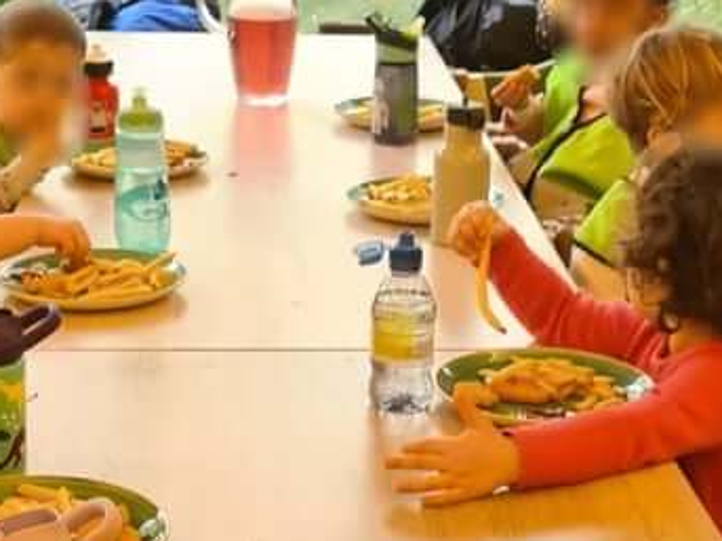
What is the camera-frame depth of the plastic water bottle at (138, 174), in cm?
242.2
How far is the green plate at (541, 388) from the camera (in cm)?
198.5
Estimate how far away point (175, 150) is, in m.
2.838
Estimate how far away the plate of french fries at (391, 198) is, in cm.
265.8
